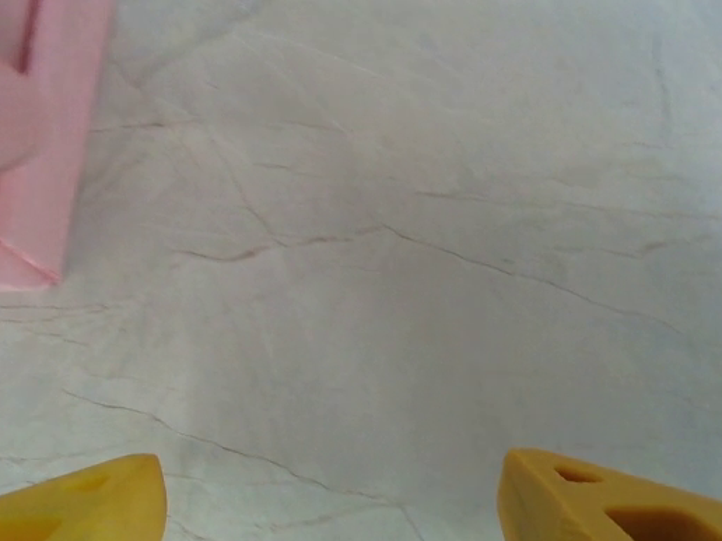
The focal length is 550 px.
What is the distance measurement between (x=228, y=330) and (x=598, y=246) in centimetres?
12.8

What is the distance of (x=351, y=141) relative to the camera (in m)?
0.189

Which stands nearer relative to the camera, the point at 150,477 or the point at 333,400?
the point at 150,477

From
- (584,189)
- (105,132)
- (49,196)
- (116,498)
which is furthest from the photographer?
(584,189)

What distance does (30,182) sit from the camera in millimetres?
136

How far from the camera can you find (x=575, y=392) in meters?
0.181

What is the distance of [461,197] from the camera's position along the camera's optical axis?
191 millimetres

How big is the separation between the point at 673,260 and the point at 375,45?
130mm

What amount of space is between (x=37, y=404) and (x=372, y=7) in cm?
17.5

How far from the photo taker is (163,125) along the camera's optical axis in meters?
0.179

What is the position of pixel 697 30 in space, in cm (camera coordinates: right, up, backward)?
(13.2, 9.5, -22.5)

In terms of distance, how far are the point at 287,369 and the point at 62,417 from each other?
2.63 inches

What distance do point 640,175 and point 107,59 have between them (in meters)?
0.192

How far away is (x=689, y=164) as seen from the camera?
209mm

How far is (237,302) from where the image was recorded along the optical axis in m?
0.169

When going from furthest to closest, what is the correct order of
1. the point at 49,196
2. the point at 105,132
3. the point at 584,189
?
1. the point at 584,189
2. the point at 105,132
3. the point at 49,196

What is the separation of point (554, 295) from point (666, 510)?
120mm

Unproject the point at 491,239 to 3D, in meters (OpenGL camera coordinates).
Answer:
(0.044, 0.010, -0.189)

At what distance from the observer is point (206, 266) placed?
0.559 feet

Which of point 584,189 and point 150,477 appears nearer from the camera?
point 150,477

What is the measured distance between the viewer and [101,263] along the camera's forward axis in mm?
165

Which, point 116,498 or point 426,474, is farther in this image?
point 426,474

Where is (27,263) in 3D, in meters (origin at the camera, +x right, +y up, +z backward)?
(-0.092, 0.002, -0.144)
